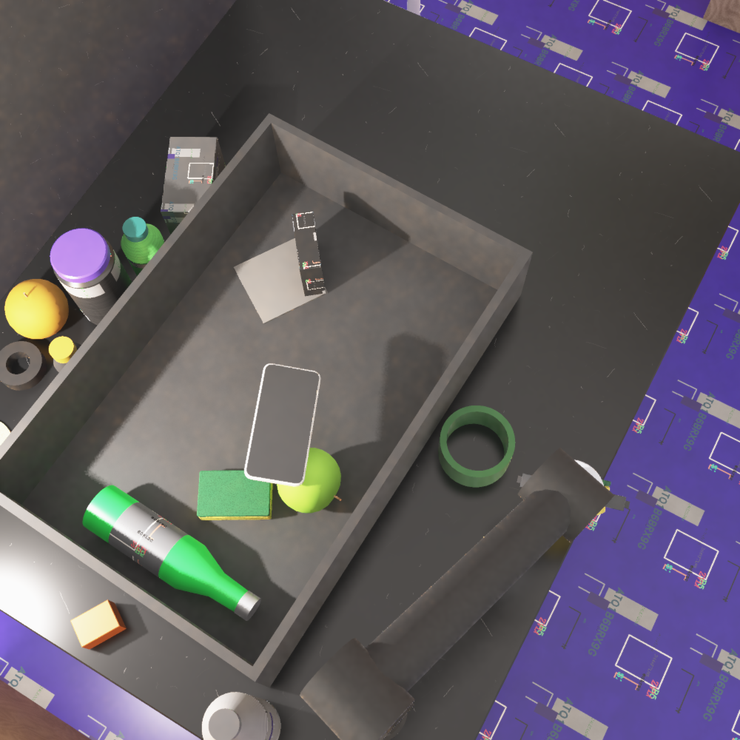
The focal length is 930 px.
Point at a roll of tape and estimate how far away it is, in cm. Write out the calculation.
Position in the image: (29, 374)
Edges: (23, 341), (23, 389)
Size in the image = 389 - 341 = 48 px
Physical size ~ 6.6 cm
Distance from the camera = focal length * physical size / size in the image = 930 * 6.6 / 48 = 127.9 cm
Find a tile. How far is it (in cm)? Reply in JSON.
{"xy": [274, 282], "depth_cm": 127.0}
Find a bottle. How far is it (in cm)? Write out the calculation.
Position in the image: (164, 550)
Edges: (92, 501), (255, 611)
Size in the image = sqrt((255 - 92)**2 + (611 - 501)**2) = 197 px
Physical size ~ 23.6 cm
Distance from the camera = focal length * physical size / size in the image = 930 * 23.6 / 197 = 111.4 cm
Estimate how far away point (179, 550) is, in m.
1.081
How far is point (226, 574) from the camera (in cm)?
109.5
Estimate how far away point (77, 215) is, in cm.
132.5
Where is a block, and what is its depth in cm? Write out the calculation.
Position in the image: (98, 624)
Edges: (77, 636), (118, 613)
Size in the image = sqrt((118 - 77)**2 + (636 - 613)**2) = 47 px
Physical size ~ 5.2 cm
Distance from the camera = focal length * physical size / size in the image = 930 * 5.2 / 47 = 102.9 cm
